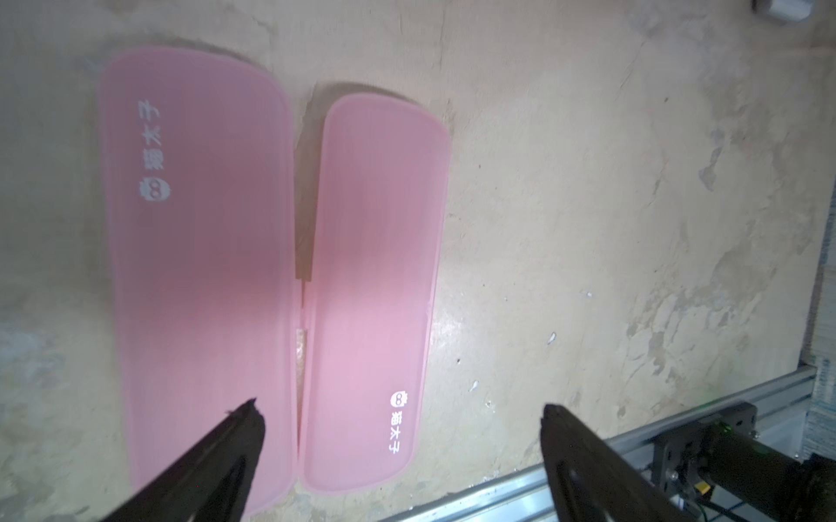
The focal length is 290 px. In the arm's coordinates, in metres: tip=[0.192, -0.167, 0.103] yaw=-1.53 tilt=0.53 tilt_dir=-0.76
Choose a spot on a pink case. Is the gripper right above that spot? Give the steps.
Pink case: pixel (370, 290)
Spot straight below the gripper: (355, 335)
Offset right in the image: about 0.009 m
Offset up in the image: about 0.023 m
Image right, in the arm's axes = (cos(yaw), sin(yaw)) = (cos(-1.53), sin(-1.53)) = (0.041, -0.999)
Image up, in the arm's axes = (-sin(yaw), cos(yaw)) = (0.999, 0.041)
Move = offset right * image right + offset up * image up = 0.009 * (0.041, -0.999) + 0.023 * (0.999, 0.041) = (0.023, -0.008) m
New position = tip + move = (0.192, -0.167) + (0.023, -0.008) = (0.215, -0.175) m
Length of the move = sqrt(0.023^2 + (-0.008)^2) = 0.024 m
Lined up (within 0.02 m)? 0.024 >= 0.02, so no
